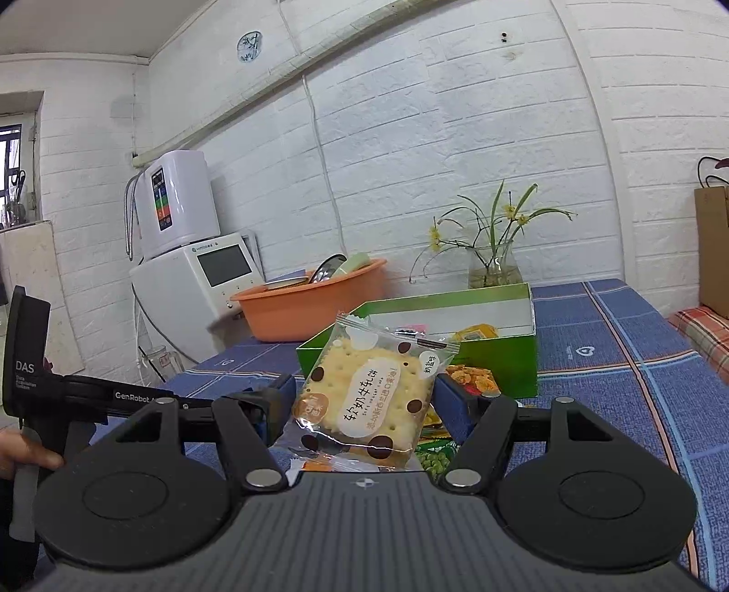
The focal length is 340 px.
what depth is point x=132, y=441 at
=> Relative to the camera, point x=132, y=441 sits at a depth of 0.063 meters.
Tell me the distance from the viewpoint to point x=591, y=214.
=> The scene depth at point x=591, y=214 is 0.587 meters.
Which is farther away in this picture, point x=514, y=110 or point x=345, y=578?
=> From the camera's viewpoint, the farther of point x=514, y=110 and point x=345, y=578 is point x=514, y=110.
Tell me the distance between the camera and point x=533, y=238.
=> The camera's distance to point x=533, y=238 comes out to 0.660 meters.
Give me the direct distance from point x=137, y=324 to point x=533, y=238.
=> Straight-line distance, point x=137, y=324 to point x=533, y=238: 1.268 meters.
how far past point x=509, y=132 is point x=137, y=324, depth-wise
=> From the viewpoint, point x=137, y=324 is farther than point x=509, y=132 by approximately 0.414 meters.
